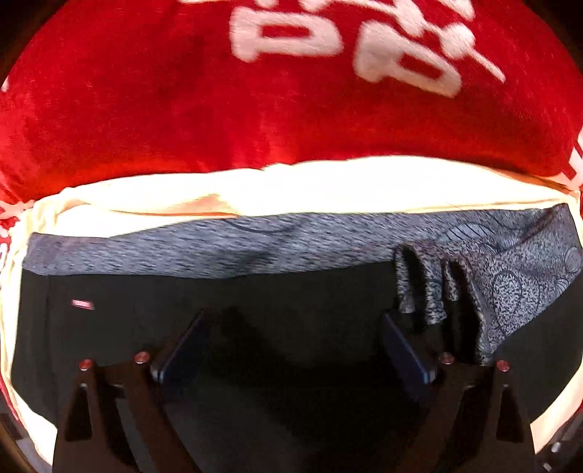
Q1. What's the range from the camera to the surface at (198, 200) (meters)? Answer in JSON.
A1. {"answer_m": 0.146}

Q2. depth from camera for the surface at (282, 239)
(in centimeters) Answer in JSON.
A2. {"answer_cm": 14.0}

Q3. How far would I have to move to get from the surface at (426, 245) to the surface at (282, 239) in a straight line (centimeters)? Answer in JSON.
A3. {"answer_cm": 9.7}

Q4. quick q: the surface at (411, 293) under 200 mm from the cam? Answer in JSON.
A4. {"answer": true}

